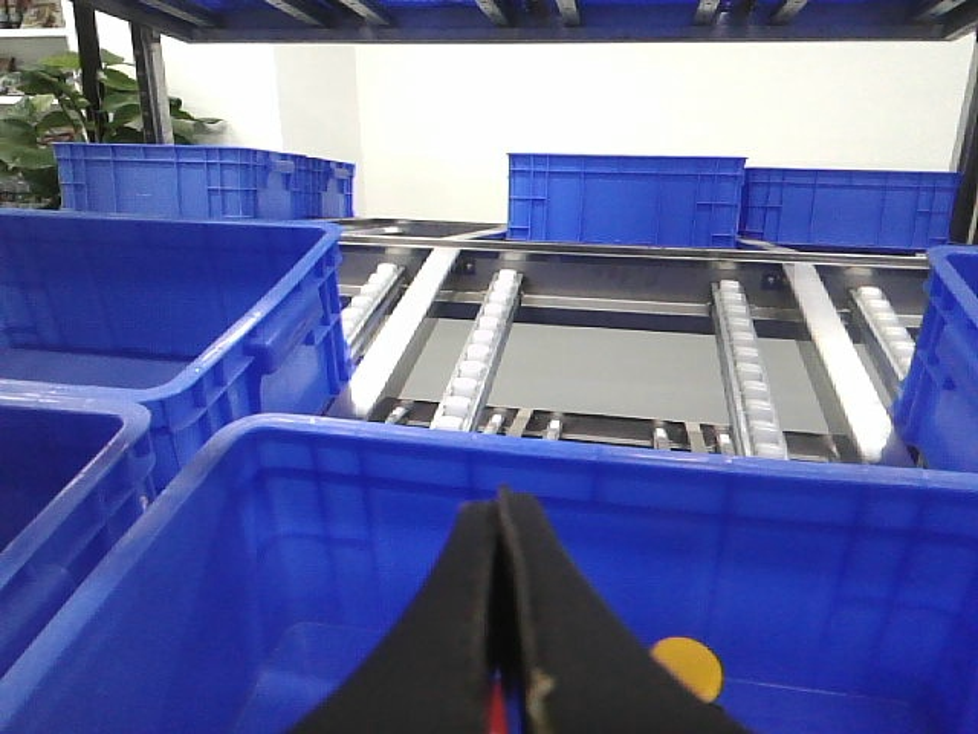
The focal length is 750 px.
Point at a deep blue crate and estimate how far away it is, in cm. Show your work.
Pixel: (630, 199)
Opposite edges: (510, 199), (740, 203)
Size in the image = √((740 − 510)² + (203 − 199)²) = 230 px
Real size ≈ 42.9 cm
Depth = focal length × real size / size in the image = 750 × 42.9 / 230 = 139.9 cm
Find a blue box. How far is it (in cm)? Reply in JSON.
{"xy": [174, 182], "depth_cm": 154.6}
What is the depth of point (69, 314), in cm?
84.2
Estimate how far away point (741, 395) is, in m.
0.767
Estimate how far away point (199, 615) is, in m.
0.401
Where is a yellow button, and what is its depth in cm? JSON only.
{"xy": [688, 658], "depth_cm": 38.8}
